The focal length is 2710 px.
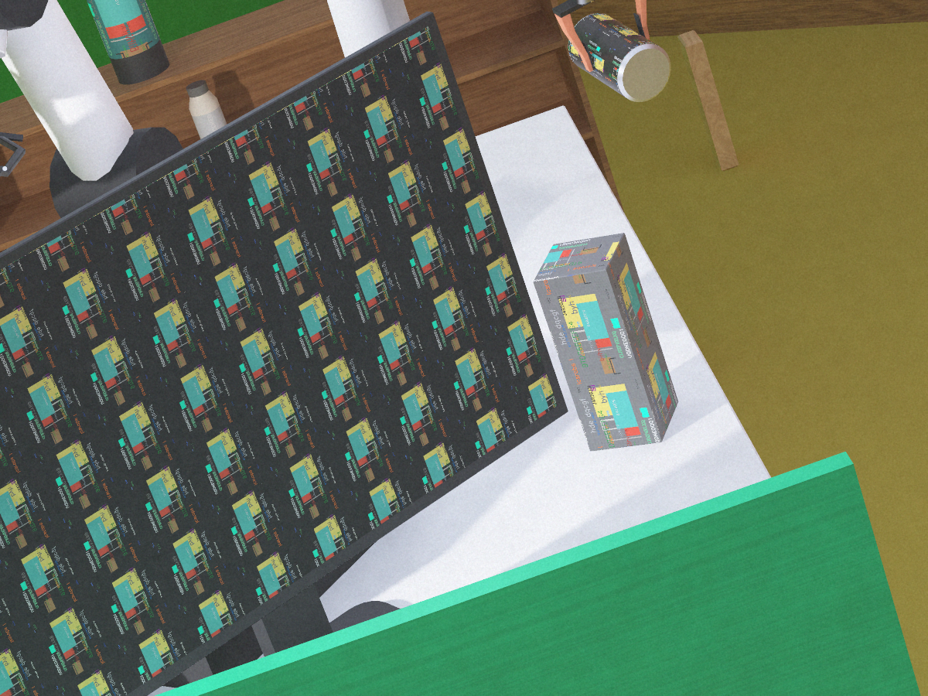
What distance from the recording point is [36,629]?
207.4 centimetres

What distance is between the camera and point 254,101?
3.962 meters

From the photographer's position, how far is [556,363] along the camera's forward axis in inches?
105.48

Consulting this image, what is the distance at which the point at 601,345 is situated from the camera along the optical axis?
2.434 metres

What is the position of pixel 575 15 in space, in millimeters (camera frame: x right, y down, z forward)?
(230, -684, 5564)

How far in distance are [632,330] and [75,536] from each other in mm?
594

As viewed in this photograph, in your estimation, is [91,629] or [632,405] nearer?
[91,629]

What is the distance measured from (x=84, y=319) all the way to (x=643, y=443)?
62.7 cm

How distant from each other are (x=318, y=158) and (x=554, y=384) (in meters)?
0.324

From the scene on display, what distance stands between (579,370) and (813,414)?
4.900 feet

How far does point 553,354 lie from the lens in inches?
106.29

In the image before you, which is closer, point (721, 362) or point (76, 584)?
point (76, 584)

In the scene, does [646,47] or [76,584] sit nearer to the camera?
[76,584]

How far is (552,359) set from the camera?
2.689 metres

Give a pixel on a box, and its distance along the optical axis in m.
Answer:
(606,342), 2.430 m

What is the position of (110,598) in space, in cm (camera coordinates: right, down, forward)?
(-27.5, 19.5, 210.8)

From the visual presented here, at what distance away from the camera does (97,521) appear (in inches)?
82.27

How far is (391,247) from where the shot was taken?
2.209 metres
